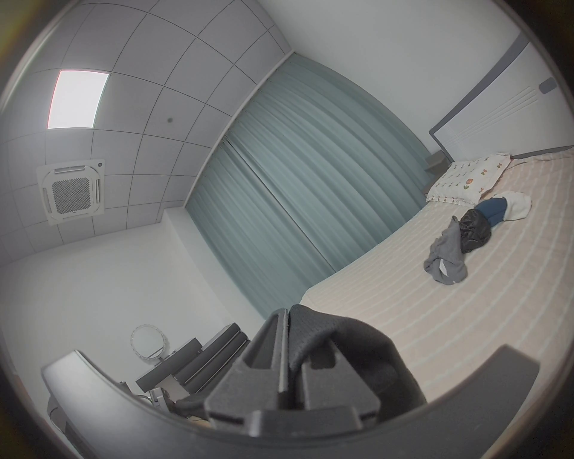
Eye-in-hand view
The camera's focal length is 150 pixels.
Question: Report the depth value at the spot at pixel (225, 235). In meters, please.
Answer: Around 2.47 meters.

Question: how far away is the spot at pixel (253, 233) from the spot at pixel (336, 116)
In meters, please.
Answer: Around 1.84 meters.

Question: i need the depth for the spot at pixel (253, 233)
In meters, please.
Answer: Around 2.21 meters.

Question: Distance of the spot at pixel (326, 191) from the lens? In meters, please.
Answer: Around 1.69 meters.

Question: Estimate depth: the spot at pixel (295, 131). In meters, please.
Answer: Around 1.69 meters.

